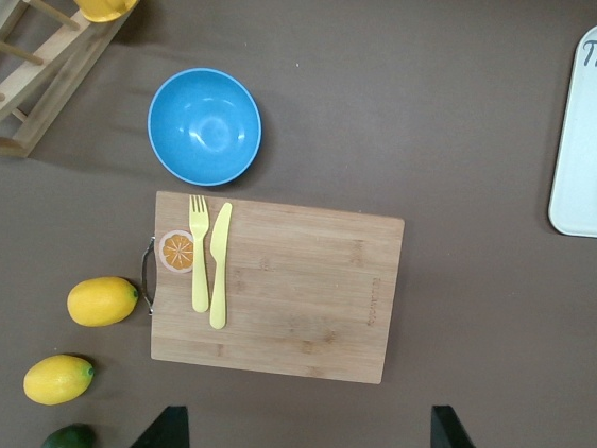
Before I do anything, I need to know how wide the orange @ (176, 244) is. Answer in inches. A rough figure will do. Write numbers in words.
Answer: Two inches.
How far does the bamboo cutting board @ (310, 271) lie from the point of view of this shot, in inches? A rough figure will do. Write numbers in words.
Answer: Twenty-two inches.
